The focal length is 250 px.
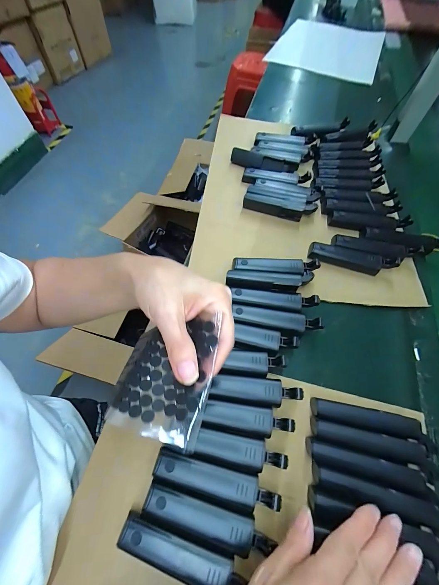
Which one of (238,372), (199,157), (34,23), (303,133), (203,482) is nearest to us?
(203,482)

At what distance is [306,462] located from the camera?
0.954 feet

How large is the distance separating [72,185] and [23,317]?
1486 mm

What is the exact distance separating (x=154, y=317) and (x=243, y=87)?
176.6 cm

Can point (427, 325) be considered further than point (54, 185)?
No

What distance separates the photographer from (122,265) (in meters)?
0.23

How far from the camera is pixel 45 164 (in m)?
1.47

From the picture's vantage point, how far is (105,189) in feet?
4.93

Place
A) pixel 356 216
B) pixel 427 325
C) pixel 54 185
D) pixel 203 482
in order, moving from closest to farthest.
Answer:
1. pixel 203 482
2. pixel 427 325
3. pixel 356 216
4. pixel 54 185

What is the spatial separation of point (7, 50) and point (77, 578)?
7.123ft

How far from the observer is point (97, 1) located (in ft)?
6.00

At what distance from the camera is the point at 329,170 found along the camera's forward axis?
0.52 metres

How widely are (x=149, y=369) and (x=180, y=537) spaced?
0.600 feet

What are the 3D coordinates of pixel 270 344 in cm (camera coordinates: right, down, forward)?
(7.1, 7.2, 34.3)

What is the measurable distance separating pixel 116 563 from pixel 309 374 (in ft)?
1.11

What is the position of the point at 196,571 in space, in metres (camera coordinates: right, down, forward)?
(-0.022, 0.264, 0.234)

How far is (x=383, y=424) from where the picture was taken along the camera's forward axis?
0.28 metres

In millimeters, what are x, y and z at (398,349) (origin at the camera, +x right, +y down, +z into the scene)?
(261, 83, 360)

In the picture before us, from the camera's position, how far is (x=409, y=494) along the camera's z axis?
25.1 centimetres

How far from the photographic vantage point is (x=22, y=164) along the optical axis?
4.659 ft

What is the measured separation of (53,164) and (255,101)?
1386mm

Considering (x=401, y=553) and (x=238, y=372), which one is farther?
(x=238, y=372)

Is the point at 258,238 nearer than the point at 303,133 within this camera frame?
Yes
